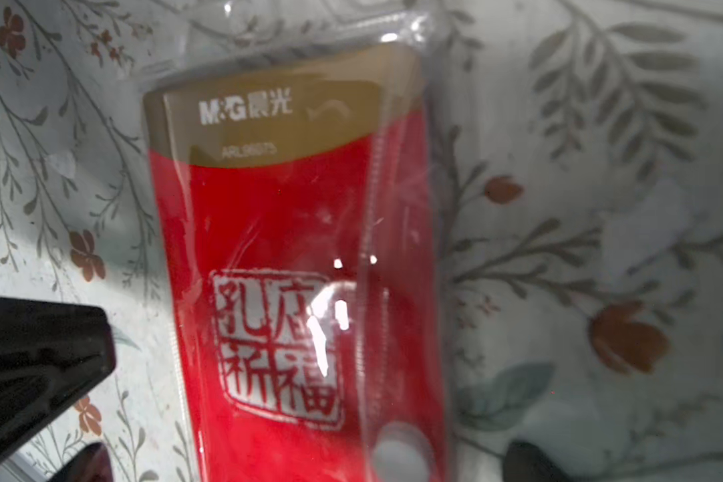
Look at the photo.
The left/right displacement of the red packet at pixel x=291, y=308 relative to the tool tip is 0.4cm to the left.
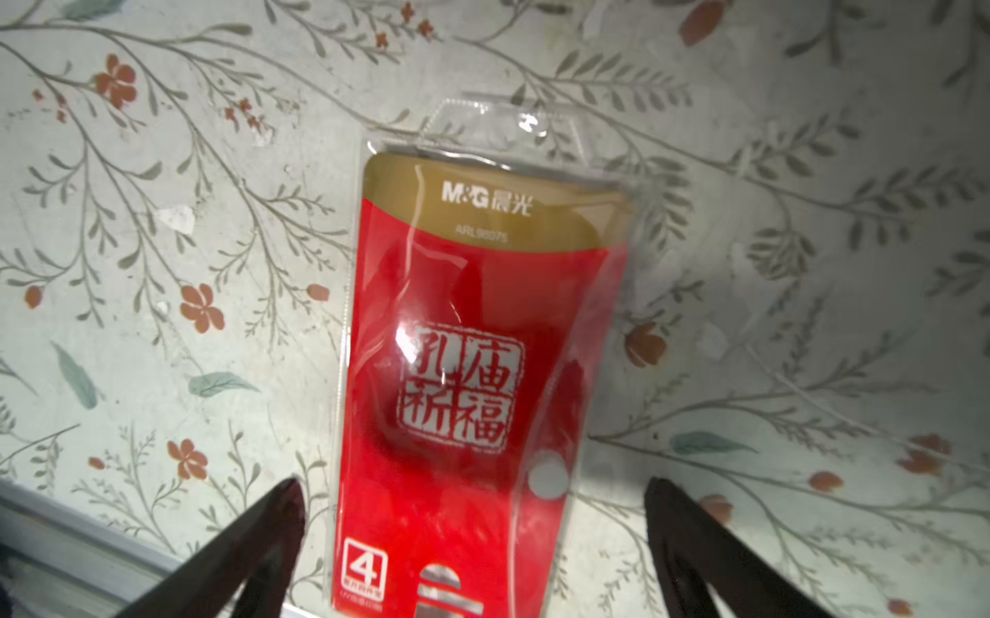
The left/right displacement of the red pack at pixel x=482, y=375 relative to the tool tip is 0.3cm to the right.
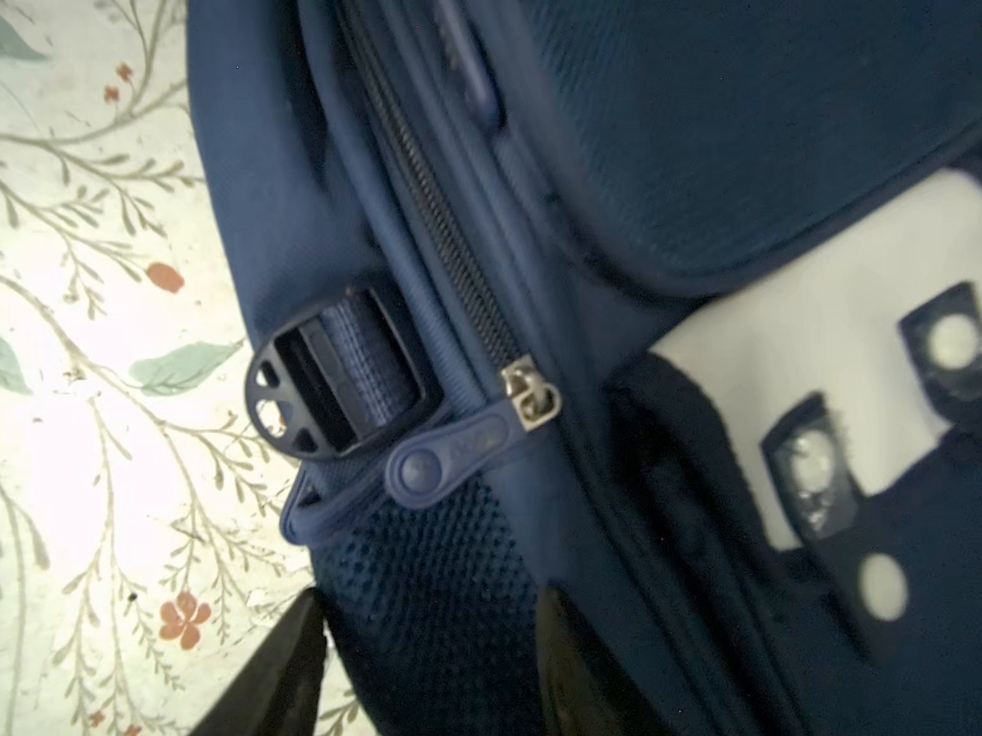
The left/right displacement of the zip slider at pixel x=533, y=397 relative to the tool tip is 2.2cm to the right.
